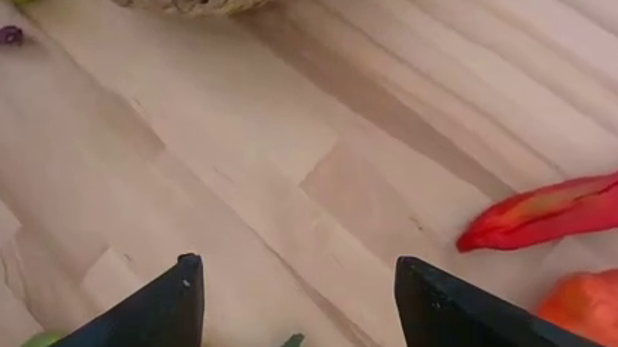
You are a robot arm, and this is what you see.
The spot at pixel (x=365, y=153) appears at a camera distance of 0.341m.
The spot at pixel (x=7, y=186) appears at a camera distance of 0.389m.
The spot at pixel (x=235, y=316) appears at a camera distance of 0.338m.
